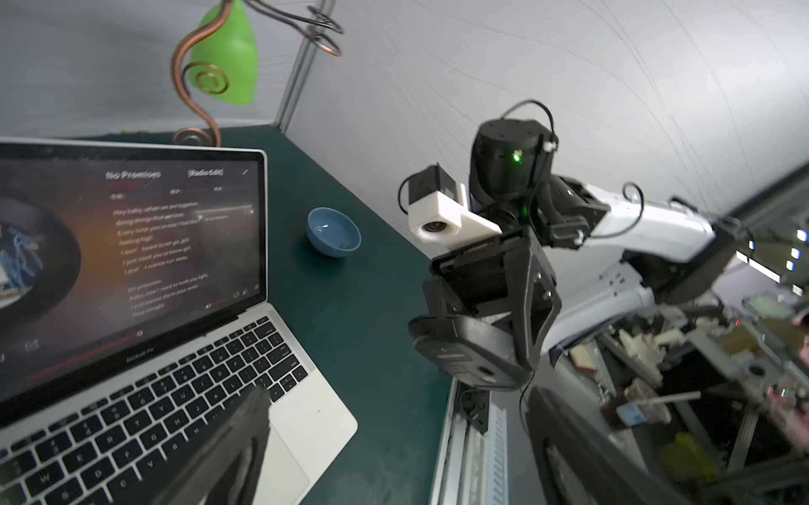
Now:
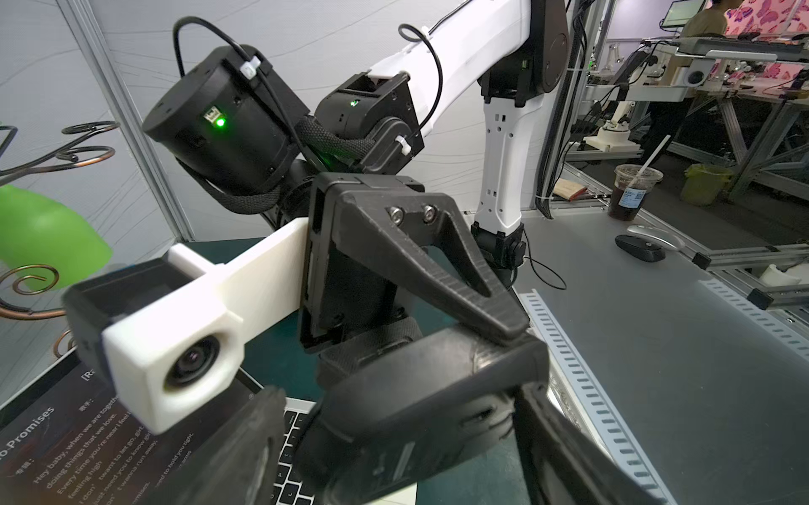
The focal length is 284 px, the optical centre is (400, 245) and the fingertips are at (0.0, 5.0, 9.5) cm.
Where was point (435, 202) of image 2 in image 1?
[553, 294]
